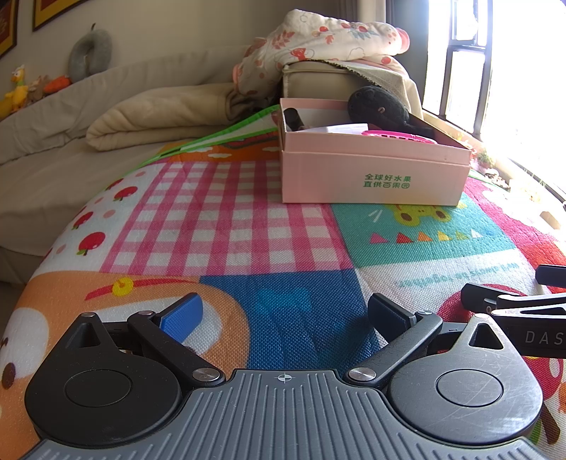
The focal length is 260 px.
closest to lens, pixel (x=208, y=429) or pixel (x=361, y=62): Pixel (x=208, y=429).
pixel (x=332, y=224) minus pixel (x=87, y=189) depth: -26.4 cm.
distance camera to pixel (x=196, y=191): 26.5 cm.
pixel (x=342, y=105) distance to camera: 35.4 cm.
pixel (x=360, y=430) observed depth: 4.1 cm.
